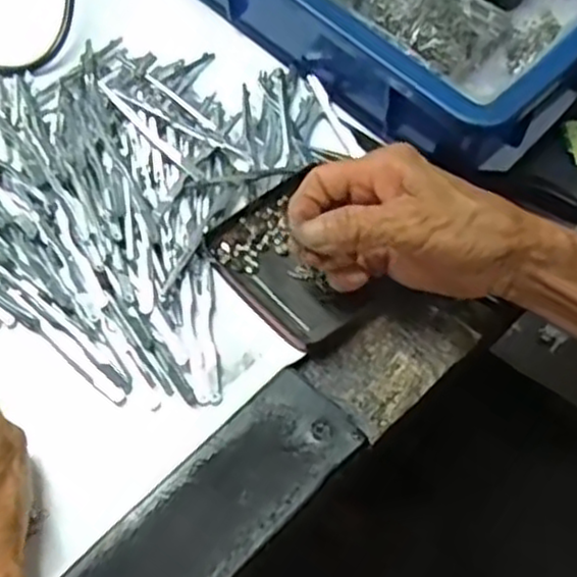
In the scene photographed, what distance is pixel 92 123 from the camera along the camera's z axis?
0.453 m

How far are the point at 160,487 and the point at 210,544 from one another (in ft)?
0.121

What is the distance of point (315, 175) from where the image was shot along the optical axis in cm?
39.1

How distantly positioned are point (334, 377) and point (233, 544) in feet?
0.340

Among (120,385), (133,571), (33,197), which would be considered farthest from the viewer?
(33,197)

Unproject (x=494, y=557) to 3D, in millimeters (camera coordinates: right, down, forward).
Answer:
(151, 199, 555)

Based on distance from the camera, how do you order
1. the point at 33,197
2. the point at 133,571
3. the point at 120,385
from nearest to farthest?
1. the point at 133,571
2. the point at 120,385
3. the point at 33,197

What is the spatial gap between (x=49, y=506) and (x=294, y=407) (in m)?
0.131

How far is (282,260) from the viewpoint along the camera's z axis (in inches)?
17.02

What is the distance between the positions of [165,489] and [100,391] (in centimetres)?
7.1

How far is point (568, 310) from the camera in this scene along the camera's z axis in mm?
368

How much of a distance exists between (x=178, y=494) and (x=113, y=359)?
0.087 meters

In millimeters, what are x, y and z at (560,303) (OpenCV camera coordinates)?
(129, 8, 367)

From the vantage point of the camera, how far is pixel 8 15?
0.535 meters

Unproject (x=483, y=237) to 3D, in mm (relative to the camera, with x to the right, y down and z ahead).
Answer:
(87, -23, 346)

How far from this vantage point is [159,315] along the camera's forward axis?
0.402 metres

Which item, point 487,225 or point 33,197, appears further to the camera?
point 33,197

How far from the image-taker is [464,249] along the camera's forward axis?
349 mm

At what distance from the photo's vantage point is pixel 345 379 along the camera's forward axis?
0.394 meters

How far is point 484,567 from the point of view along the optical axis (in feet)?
1.821

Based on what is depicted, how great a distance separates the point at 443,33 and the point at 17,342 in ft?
1.067

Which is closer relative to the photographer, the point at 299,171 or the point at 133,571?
the point at 133,571

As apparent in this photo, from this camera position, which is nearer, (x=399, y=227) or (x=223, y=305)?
(x=399, y=227)
